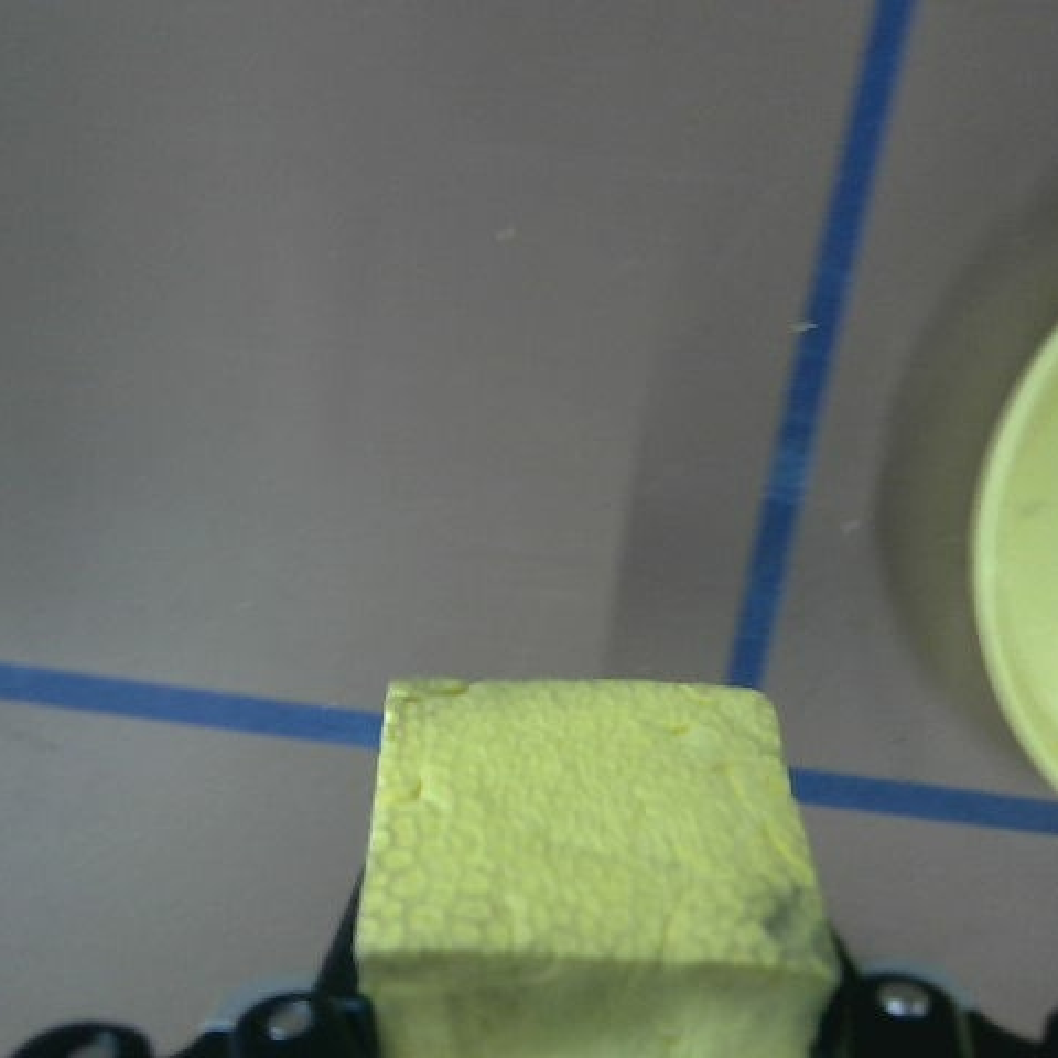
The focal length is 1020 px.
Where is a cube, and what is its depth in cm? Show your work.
Location: (589, 847)
Opposite edges: (366, 868), (814, 868)
Span in pixels = 814 - 366 = 448 px
True span: about 5.4 cm
Distance = focal length * true span / span in pixels = 1020 * 5.4 / 448 = 12.3 cm
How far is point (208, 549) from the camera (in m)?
0.264
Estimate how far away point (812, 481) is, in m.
0.271
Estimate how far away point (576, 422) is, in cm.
26.4
